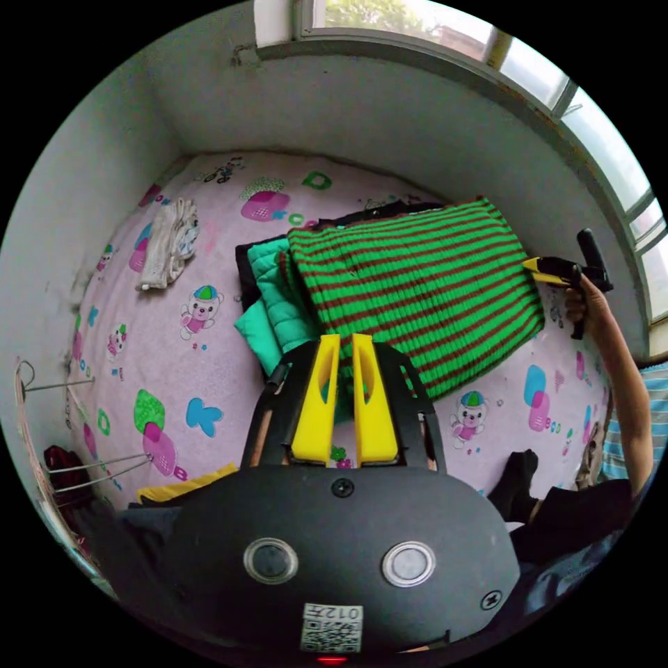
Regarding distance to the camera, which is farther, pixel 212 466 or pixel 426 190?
pixel 426 190

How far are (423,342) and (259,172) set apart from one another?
1.955ft

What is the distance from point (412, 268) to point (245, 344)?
0.282 metres

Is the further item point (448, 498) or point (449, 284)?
point (449, 284)

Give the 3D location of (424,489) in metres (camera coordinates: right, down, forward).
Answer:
(0.026, 0.044, 0.044)

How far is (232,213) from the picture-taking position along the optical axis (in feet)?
1.218

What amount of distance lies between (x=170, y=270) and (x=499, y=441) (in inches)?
31.68

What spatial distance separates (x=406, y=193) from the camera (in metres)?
0.403

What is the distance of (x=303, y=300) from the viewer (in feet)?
0.647

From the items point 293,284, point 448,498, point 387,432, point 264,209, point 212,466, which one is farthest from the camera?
point 264,209

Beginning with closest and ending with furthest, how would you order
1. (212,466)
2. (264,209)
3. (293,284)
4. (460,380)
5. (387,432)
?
1. (387,432)
2. (460,380)
3. (293,284)
4. (212,466)
5. (264,209)

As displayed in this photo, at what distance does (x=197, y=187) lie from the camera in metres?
0.390

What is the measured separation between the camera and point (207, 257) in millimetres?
348

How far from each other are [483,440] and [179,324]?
0.662m

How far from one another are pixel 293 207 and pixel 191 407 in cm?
46.6

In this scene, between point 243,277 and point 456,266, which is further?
point 243,277

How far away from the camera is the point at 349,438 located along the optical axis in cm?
30.3

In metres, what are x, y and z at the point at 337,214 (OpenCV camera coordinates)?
(0.004, -0.273, 0.378)

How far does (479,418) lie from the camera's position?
31.2 cm

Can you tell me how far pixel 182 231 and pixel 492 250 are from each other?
1.953ft

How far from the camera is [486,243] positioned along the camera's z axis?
7.02 inches

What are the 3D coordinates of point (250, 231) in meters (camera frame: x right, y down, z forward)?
(-0.185, -0.234, 0.362)

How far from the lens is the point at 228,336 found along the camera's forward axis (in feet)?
1.048
